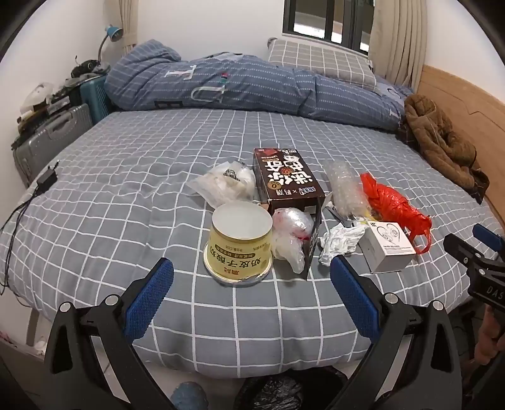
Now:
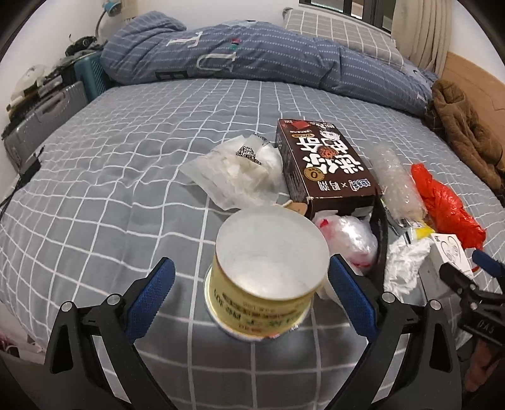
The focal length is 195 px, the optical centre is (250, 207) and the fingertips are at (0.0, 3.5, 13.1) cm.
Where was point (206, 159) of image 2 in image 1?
[204, 178]
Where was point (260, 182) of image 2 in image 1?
[240, 193]
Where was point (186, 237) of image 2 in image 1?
[191, 226]
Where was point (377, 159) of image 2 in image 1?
[330, 173]
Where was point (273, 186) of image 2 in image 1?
[249, 196]
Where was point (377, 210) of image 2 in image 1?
[319, 207]
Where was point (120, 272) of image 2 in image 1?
[145, 250]
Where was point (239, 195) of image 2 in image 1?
[226, 200]
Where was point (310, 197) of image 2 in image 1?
[269, 199]
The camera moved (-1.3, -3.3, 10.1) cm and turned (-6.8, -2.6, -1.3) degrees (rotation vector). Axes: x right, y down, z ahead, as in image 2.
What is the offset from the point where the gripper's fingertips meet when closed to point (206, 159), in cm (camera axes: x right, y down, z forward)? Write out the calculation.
Match in image 1: (204, 178)
Lens distortion: small
Without the rotation = (204, 178) rotated by (6.8, 2.6, 1.3) degrees = (213, 153)
Disparity in x = 213 - 206 = 7 px, too small to triangulate
Depth ≈ 20.0 cm
Right of the camera ≈ -4.7 cm
Down from the camera ≈ -5.2 cm
From the fingertips = (right, down, depth) - fingertips = (-4.7, -5.2, 20.0) - (0.0, 3.5, 13.1) = (-4.7, -8.7, 6.9) cm
Between the fingers? no
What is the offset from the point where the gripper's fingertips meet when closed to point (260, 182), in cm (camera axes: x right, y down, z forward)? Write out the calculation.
Match in image 1: (240, 193)
Lens distortion: too large to triangulate
Depth ≈ 20.3 cm
Right of the camera = (x - centre x) · depth / focal length = (260 - 250) · 20.3 / 195 = 1.0 cm
Down from the camera = (y - centre y) · depth / focal length = (182 - 207) · 20.3 / 195 = -2.6 cm
From the fingertips = (right, down, depth) - fingertips = (1.0, -2.6, 20.3) - (0.0, 3.5, 13.1) = (1.0, -6.1, 7.2) cm
Between the fingers? no
